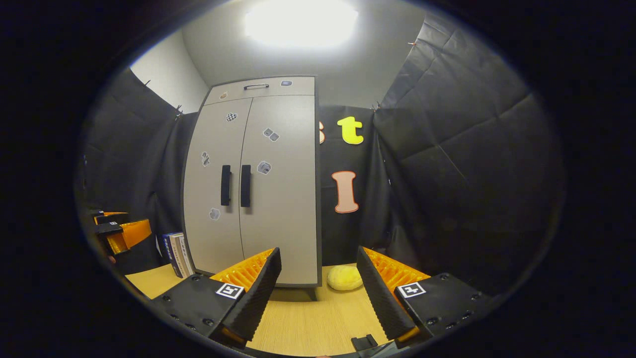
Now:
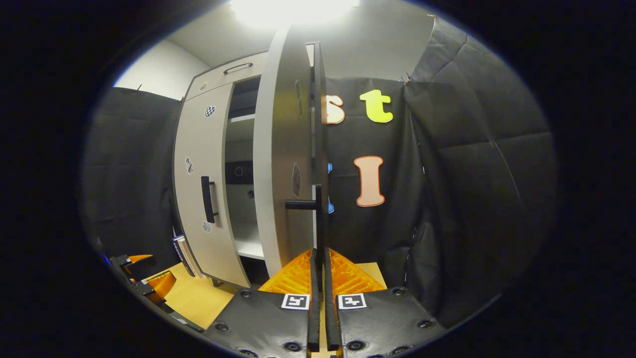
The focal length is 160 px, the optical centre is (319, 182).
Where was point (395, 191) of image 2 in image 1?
[366, 200]
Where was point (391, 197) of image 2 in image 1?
[363, 205]
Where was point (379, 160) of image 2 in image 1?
[353, 174]
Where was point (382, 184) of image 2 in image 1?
[355, 194]
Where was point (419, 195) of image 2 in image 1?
[388, 201]
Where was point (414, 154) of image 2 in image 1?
[381, 168]
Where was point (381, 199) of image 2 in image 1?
[356, 206]
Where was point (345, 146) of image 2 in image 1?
[324, 163]
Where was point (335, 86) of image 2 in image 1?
[318, 113]
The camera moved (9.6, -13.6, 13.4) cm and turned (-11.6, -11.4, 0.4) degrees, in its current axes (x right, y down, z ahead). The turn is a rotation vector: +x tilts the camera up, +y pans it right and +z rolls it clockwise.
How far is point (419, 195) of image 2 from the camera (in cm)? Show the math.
In image 1: (388, 201)
Lens distortion: too large to triangulate
Depth by eye ≈ 77.0 cm
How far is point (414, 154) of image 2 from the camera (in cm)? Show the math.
In image 1: (381, 168)
Lens distortion: too large to triangulate
Depth by eye ≈ 78.8 cm
